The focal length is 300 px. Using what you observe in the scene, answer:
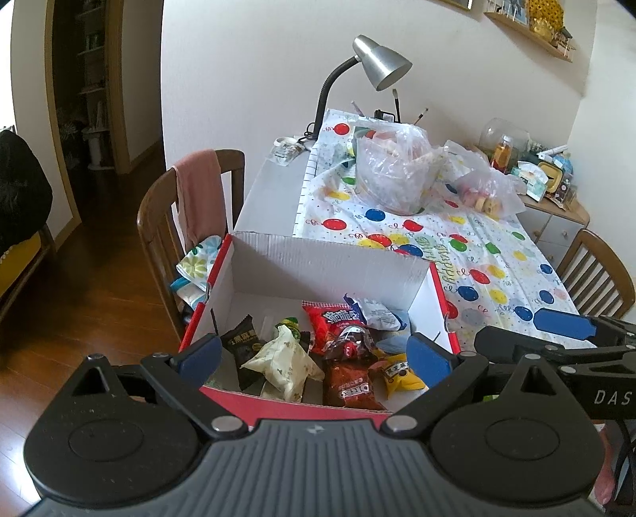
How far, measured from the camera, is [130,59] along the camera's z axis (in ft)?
5.515

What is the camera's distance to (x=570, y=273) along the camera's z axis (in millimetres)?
989

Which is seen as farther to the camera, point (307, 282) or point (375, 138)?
point (375, 138)

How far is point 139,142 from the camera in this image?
2.296m

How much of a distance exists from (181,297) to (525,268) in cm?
87.4

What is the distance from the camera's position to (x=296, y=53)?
0.843 metres

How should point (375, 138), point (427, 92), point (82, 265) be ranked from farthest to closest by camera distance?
point (82, 265) > point (427, 92) > point (375, 138)

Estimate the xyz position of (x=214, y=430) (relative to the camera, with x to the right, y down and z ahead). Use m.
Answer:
(-0.022, 0.037, 0.056)

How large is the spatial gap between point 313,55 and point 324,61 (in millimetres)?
46

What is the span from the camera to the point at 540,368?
70 millimetres

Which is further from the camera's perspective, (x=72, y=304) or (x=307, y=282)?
(x=72, y=304)

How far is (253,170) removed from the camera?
1138 millimetres

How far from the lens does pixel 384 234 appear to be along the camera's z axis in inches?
23.86

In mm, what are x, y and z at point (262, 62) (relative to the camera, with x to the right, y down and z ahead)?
(-185, -713, 860)

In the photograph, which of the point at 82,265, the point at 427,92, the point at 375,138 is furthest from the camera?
the point at 82,265

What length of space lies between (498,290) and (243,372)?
50.3 centimetres

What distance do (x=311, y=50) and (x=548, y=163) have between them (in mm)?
1067

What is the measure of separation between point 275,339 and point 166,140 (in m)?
1.092

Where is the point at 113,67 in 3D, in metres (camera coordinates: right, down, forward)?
(-1.634, -1.606, 1.591)

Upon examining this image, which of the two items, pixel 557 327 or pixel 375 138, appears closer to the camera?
pixel 557 327

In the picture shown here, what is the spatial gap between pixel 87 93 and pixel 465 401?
10.851ft

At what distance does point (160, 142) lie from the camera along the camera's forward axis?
2.699 m

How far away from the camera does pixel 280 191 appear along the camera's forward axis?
69.2cm
